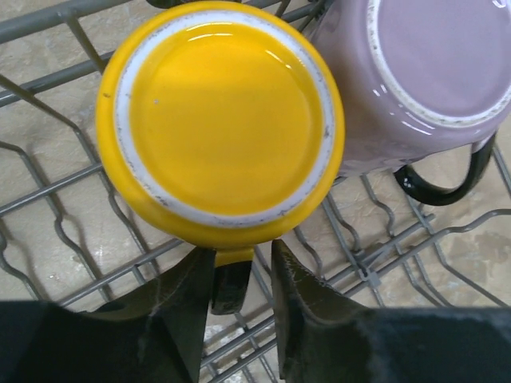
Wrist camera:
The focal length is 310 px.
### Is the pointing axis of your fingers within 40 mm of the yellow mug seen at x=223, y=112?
No

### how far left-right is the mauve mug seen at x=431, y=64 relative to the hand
Right: 73 mm

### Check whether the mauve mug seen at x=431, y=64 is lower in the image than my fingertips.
No

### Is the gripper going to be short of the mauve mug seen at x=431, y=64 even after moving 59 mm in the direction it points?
No

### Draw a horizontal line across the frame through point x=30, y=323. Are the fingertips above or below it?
Above

